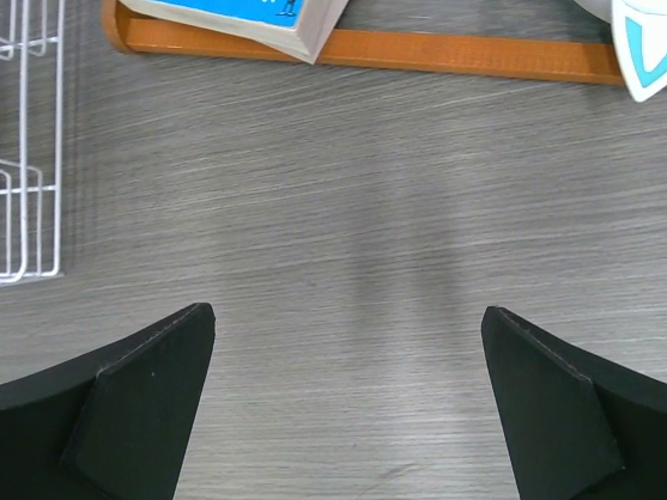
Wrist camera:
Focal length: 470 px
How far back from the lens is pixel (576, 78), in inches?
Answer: about 10.2 in
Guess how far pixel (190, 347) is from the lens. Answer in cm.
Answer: about 13.1 cm
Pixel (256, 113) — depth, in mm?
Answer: about 327 mm
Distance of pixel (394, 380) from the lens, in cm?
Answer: about 28.9 cm
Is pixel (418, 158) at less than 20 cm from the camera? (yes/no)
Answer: no
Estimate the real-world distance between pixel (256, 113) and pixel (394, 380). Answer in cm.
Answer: about 20.2 cm
